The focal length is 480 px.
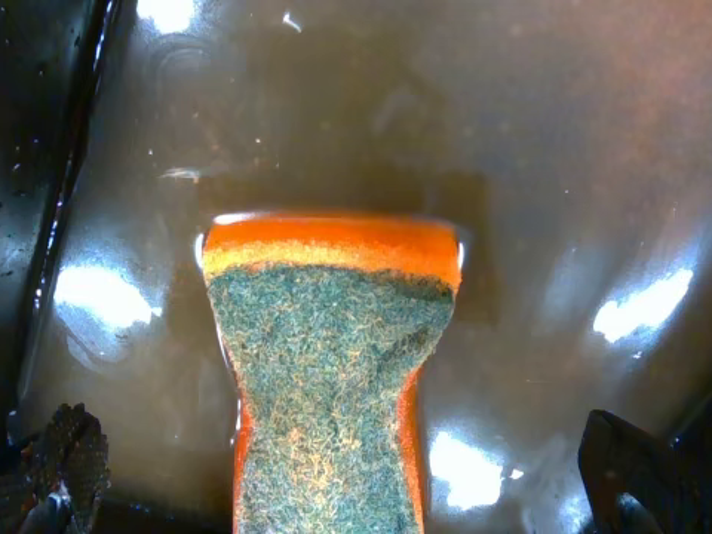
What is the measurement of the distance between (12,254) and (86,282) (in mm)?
20

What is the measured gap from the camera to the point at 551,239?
0.121 m

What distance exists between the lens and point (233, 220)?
11.5cm

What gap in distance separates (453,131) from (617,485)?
3.04 inches

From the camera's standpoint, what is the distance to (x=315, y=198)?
4.50 inches

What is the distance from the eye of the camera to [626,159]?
0.374ft

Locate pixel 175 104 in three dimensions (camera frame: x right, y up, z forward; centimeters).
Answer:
(-4.0, 3.6, 10.5)

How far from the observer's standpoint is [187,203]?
0.372 feet

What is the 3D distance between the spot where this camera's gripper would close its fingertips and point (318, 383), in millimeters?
12

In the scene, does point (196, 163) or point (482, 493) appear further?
point (482, 493)

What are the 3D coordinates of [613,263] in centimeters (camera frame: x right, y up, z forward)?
(6.5, 0.1, 12.4)

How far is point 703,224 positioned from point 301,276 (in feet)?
0.333

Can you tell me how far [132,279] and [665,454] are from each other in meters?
0.116

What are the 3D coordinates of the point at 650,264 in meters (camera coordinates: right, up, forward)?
(0.075, 0.001, 0.124)

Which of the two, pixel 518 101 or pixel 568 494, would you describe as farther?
pixel 568 494

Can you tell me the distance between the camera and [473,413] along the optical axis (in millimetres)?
139

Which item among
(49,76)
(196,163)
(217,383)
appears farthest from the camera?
(217,383)

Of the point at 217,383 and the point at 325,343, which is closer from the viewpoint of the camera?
the point at 325,343

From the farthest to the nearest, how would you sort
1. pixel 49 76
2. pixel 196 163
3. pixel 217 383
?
pixel 217 383, pixel 196 163, pixel 49 76

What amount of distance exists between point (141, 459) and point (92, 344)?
0.040 metres

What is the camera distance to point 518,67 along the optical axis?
0.105m

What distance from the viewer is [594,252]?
0.402 ft

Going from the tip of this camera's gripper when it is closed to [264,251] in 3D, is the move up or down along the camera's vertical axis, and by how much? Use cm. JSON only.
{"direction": "up", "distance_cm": 3.7}

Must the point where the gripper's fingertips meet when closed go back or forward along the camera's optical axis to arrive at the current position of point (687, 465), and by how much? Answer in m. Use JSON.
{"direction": "back", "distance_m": 0.024}

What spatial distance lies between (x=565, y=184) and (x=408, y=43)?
0.049m

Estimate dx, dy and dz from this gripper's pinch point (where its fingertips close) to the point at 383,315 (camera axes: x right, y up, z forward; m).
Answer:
(0.009, 0.024, 0.000)

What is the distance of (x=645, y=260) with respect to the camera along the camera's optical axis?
0.124 meters
